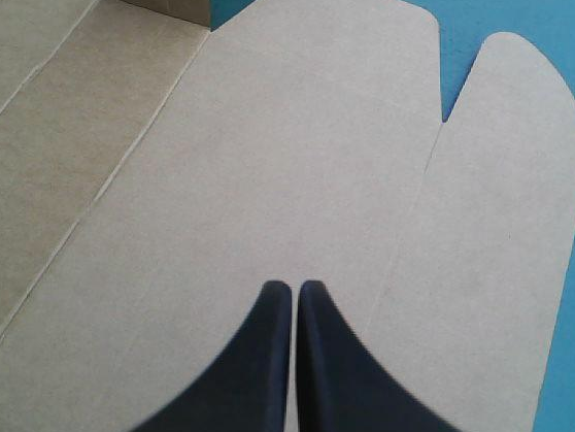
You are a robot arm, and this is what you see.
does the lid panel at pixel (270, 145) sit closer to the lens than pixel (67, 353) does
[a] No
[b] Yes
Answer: a
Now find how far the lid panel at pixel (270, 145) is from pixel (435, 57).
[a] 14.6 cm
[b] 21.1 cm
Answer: a
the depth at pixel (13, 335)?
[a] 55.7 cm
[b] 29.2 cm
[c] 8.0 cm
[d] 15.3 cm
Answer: b
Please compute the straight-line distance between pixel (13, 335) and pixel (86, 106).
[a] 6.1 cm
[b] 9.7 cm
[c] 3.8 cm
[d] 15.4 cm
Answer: d
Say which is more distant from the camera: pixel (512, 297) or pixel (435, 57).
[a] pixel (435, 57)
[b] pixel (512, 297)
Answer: a
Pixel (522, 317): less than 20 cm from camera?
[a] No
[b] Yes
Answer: a
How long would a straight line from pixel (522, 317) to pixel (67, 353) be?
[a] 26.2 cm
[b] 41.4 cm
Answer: a
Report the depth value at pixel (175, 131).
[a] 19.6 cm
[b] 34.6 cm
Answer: b
